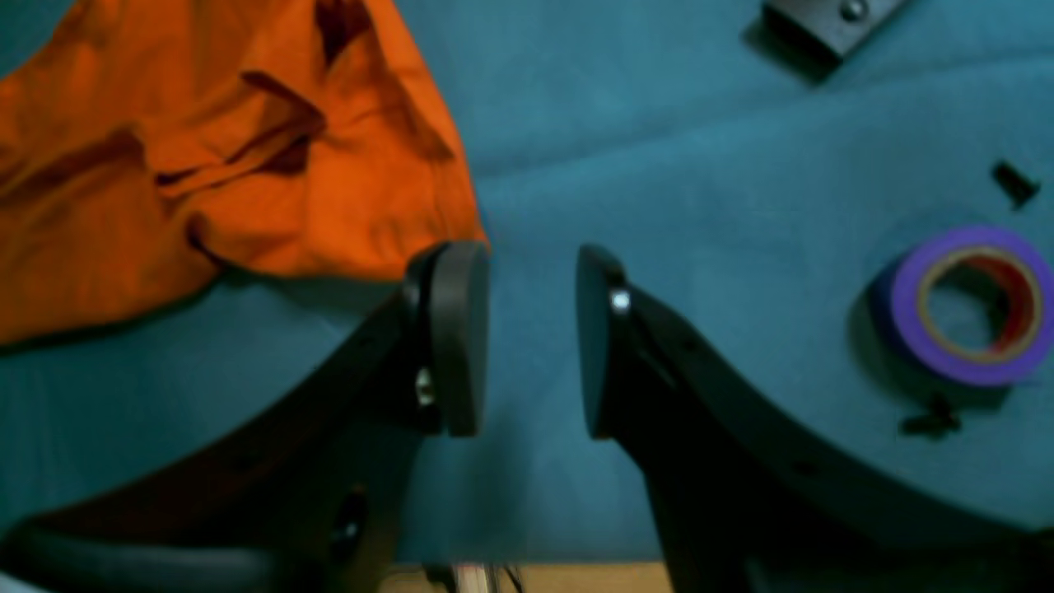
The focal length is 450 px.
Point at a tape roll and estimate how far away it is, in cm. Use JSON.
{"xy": [986, 248], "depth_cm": 14.9}
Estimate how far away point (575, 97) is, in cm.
20.7
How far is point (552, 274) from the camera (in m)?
0.20
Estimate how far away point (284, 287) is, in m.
0.24
